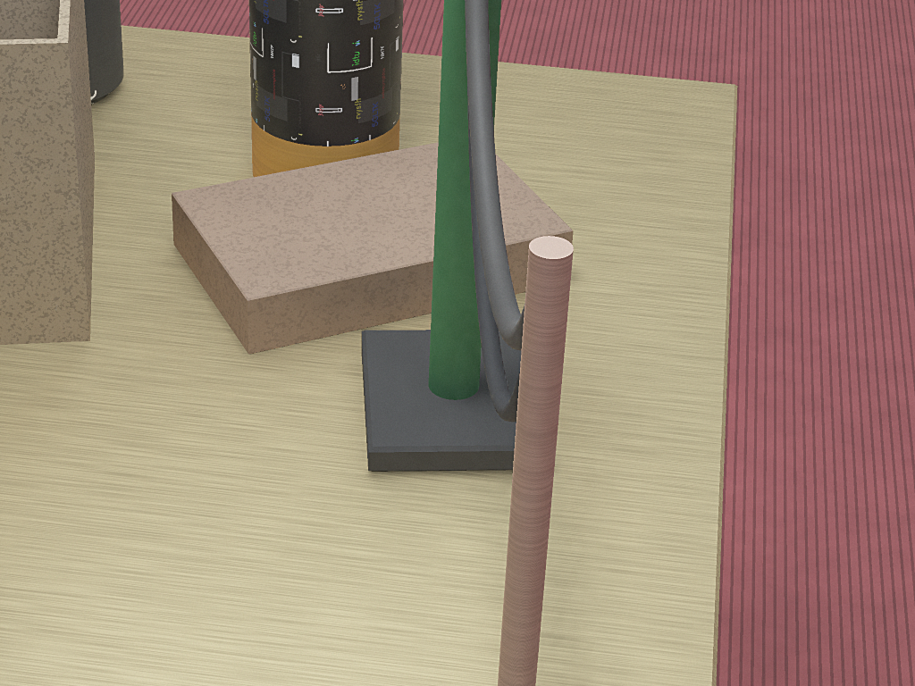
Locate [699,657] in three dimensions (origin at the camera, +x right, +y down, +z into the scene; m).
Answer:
(0.104, 0.135, 0.848)

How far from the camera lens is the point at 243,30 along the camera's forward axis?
3.142 meters

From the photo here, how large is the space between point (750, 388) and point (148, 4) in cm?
134.2

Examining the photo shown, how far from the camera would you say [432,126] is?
124.5 cm

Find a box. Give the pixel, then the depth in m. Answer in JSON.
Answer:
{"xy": [334, 244], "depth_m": 1.054}

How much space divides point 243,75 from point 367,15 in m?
0.217

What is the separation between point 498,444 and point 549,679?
0.146m

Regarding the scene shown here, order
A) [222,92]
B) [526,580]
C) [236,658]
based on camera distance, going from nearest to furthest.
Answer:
[526,580]
[236,658]
[222,92]

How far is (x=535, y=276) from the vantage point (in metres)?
0.610

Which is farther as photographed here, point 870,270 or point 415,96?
point 870,270

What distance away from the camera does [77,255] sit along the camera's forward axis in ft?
3.279

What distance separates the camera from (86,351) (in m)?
1.021

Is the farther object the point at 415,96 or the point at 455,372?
the point at 415,96

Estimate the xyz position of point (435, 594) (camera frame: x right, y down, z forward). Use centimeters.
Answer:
(-1.0, 11.1, 87.5)

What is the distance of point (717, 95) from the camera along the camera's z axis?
1.298 m

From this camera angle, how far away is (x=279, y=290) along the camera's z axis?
1013 millimetres

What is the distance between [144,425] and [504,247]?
0.878ft

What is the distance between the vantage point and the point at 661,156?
1224 mm
